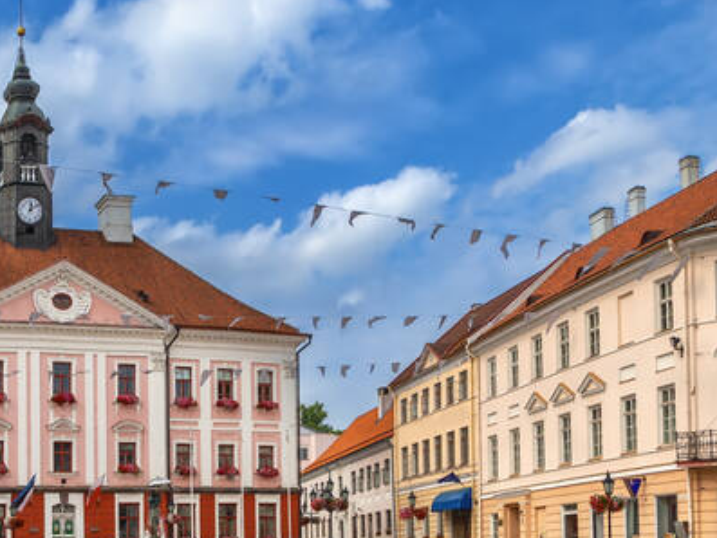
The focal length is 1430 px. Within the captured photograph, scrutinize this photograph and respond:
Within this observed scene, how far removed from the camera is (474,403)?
197ft

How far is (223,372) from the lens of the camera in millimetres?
63994

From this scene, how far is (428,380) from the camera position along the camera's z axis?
67886mm

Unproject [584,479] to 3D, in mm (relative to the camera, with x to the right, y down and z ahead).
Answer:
(7481, 7002, 48367)

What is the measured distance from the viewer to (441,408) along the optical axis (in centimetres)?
6516

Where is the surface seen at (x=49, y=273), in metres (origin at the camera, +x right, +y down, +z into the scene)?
(-13.11, 0.20, 60.10)

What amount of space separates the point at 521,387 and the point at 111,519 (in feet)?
60.7

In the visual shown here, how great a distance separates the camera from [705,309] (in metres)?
41.0

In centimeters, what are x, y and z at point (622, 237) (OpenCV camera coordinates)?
(906, -109, 5018)

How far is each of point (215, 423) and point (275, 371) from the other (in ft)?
12.7

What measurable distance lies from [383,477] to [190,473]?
17410 mm

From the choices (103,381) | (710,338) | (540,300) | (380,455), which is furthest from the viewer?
(380,455)

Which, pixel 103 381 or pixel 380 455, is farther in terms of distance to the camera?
pixel 380 455

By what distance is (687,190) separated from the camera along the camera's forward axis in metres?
48.9

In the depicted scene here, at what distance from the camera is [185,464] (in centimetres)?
6227

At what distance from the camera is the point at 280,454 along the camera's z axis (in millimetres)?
64386

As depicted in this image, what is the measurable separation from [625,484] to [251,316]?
25.4 m

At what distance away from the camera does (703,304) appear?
41.0 meters

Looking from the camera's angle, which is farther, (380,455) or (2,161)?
(380,455)

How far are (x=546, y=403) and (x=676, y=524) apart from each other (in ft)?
34.8

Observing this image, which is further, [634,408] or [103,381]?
[103,381]

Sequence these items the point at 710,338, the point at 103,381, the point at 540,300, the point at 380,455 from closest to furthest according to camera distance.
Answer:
the point at 710,338 → the point at 540,300 → the point at 103,381 → the point at 380,455

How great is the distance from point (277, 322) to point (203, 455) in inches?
280
